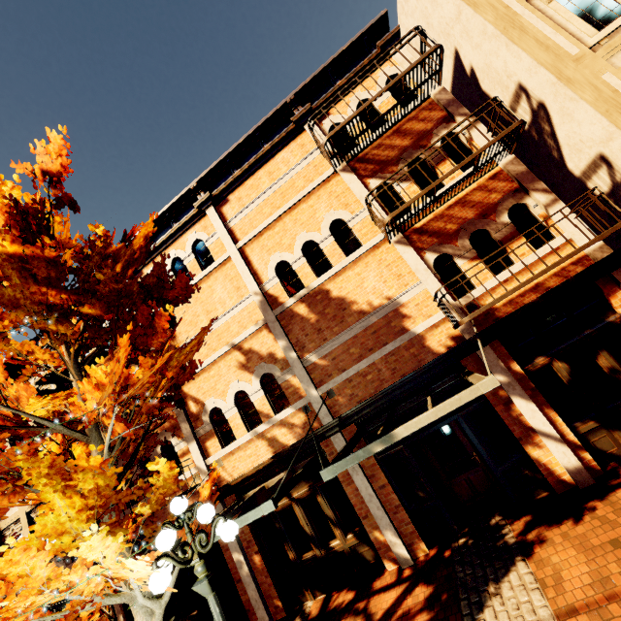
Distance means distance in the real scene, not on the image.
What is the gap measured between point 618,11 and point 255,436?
1242 centimetres

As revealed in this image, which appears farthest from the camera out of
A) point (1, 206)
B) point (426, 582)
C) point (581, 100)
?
point (581, 100)

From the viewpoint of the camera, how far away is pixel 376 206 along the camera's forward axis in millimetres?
8141

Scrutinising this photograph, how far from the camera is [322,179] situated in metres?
8.87

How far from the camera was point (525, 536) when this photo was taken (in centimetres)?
568

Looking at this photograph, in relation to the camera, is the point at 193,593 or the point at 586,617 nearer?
the point at 586,617

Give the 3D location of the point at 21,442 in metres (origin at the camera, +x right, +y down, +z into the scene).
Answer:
(-4.93, 2.26, 5.30)

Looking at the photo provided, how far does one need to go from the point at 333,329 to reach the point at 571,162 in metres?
7.37

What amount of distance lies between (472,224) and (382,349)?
12.1ft

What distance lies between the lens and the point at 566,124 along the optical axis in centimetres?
732

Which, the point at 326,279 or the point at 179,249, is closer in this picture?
the point at 326,279

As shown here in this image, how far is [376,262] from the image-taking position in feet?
26.6

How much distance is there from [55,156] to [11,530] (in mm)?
13730

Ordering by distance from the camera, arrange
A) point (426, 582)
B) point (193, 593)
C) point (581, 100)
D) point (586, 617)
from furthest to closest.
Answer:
point (193, 593) → point (581, 100) → point (426, 582) → point (586, 617)

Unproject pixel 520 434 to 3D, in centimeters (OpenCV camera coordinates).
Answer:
(445, 262, 658)

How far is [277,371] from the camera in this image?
28.3 feet

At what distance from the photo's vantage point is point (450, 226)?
25.0ft

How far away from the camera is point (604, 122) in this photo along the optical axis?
21.2 feet

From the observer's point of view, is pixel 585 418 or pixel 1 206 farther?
pixel 585 418

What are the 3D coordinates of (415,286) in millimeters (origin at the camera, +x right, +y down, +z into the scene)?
(2604, -588, 7680)

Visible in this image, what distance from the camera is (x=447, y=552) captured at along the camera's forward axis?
6496mm

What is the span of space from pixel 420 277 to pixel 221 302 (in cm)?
581

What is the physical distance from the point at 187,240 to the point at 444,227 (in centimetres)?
789
